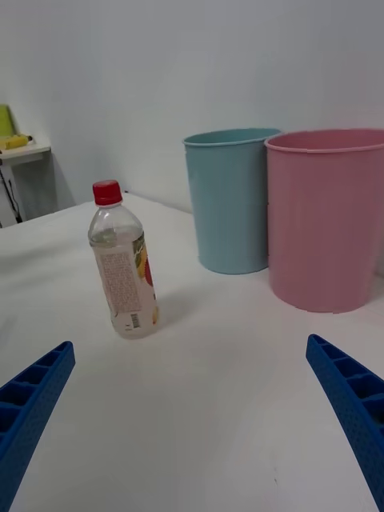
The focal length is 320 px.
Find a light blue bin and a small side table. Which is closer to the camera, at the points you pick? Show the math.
Light blue bin: at (229, 201), depth ≈ 48.3 cm
Small side table: at (19, 153), depth ≈ 152.1 cm
Depths: 48.3 < 152.1
Answer: light blue bin
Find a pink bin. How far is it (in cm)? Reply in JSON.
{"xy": [328, 218], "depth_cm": 37.2}
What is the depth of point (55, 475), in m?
0.280
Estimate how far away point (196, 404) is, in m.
0.331
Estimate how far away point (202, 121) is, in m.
0.702
